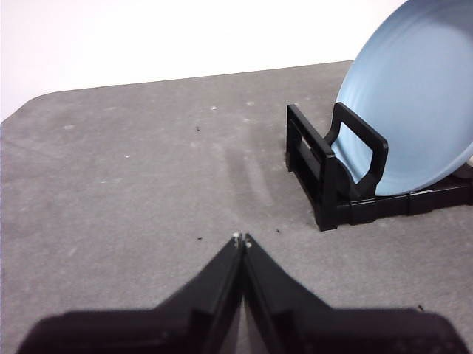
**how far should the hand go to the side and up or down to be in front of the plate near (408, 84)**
16.6 cm to the right / 4.1 cm up

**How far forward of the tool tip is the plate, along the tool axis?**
23.4 cm

